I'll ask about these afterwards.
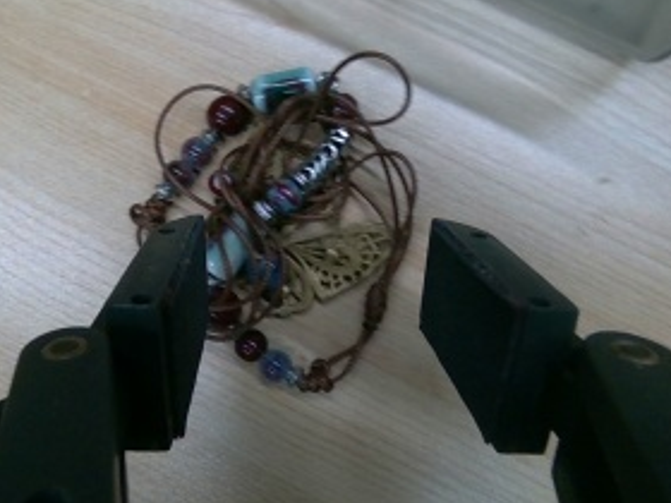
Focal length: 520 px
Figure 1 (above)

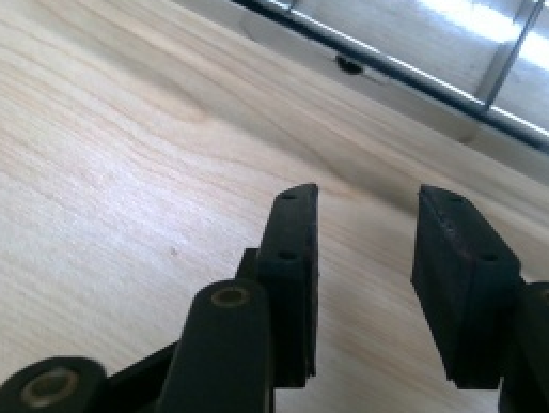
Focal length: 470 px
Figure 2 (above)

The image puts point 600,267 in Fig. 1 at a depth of 13.4 centimeters.
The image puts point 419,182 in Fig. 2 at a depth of 12.6 centimeters.
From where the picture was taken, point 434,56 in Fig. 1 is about 13.3 centimeters away.
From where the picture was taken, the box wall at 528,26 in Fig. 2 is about 11.9 centimeters away.
